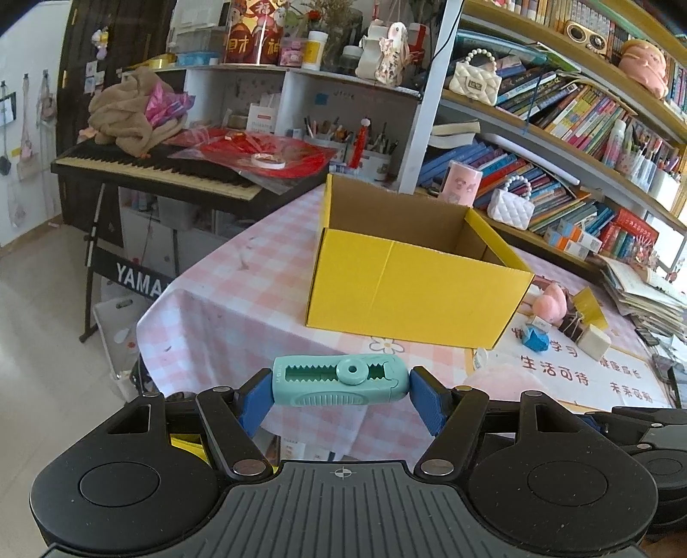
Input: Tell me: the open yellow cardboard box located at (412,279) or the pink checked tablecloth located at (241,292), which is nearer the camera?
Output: The open yellow cardboard box
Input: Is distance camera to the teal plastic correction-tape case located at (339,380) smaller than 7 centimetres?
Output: Nope
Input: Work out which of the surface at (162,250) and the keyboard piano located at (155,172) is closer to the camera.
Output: The keyboard piano located at (155,172)
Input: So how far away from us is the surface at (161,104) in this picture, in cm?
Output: 78.6 centimetres
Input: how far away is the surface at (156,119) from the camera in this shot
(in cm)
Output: 78.4 centimetres
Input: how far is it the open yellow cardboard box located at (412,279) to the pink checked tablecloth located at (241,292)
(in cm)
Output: 19.8 centimetres
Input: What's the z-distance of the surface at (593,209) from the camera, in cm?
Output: 72.4 centimetres
